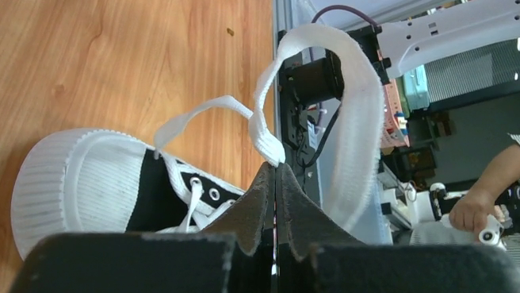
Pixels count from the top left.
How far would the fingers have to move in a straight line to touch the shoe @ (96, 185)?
Around 9.2 cm to the shoe @ (96, 185).
